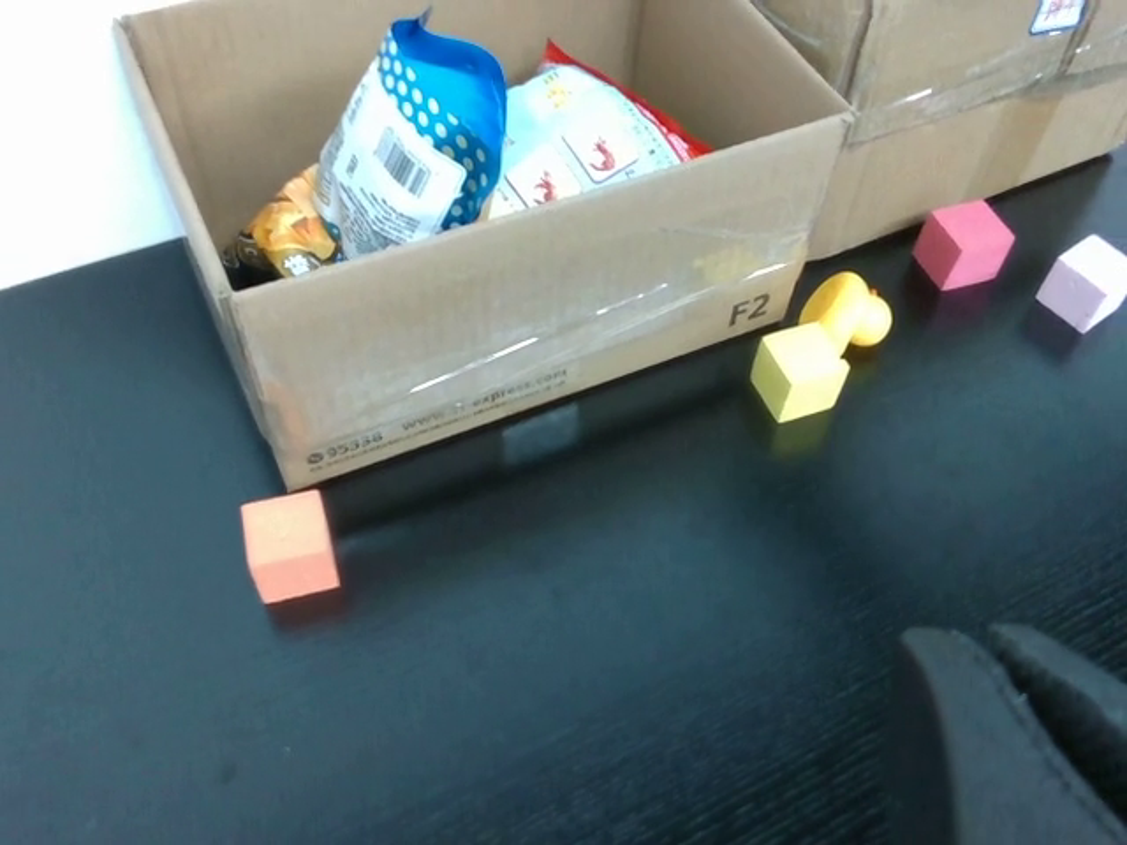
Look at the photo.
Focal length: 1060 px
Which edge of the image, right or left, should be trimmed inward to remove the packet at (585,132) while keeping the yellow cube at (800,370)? left
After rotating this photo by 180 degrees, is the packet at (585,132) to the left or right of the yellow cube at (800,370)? right
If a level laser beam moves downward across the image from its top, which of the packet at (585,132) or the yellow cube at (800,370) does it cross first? the packet
